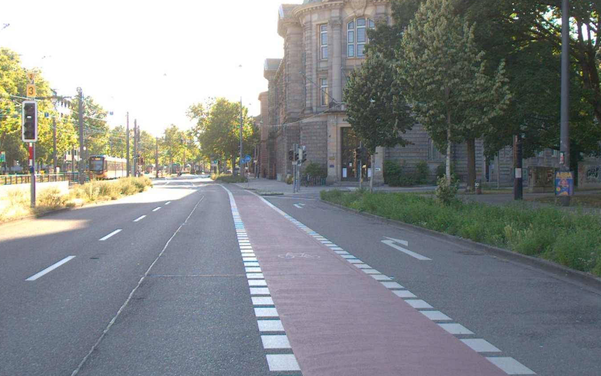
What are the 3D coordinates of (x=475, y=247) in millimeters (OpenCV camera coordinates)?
(3844, 1235, 15640)

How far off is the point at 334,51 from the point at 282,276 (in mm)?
61746

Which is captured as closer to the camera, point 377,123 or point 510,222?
point 510,222

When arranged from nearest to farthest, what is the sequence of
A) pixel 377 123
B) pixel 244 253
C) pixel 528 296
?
pixel 528 296, pixel 244 253, pixel 377 123

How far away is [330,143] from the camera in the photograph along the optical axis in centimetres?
6950

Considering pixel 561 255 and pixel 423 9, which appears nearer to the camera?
pixel 561 255

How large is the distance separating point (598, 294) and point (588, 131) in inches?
1192

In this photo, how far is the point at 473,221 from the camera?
16.4 metres

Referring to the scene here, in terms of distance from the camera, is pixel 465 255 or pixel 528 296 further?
pixel 465 255

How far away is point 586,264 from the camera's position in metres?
11.1

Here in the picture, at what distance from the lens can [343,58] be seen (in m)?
70.8

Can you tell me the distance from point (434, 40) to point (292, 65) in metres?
57.0

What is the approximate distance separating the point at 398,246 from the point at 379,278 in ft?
17.0

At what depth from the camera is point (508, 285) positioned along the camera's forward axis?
9959mm

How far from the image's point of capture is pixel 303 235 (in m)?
17.6

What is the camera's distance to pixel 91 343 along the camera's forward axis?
6313mm

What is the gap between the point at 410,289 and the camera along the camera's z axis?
31.2 feet

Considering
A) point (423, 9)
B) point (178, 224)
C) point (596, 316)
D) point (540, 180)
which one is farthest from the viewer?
point (540, 180)

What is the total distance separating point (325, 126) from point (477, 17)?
43.8 m

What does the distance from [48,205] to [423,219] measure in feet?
42.8

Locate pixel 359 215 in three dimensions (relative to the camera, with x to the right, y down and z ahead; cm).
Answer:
(219, 98, 2649)

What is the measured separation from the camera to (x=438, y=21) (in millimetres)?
23021

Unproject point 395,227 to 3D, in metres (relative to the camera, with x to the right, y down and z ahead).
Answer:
(2.82, 1.10, 21.18)
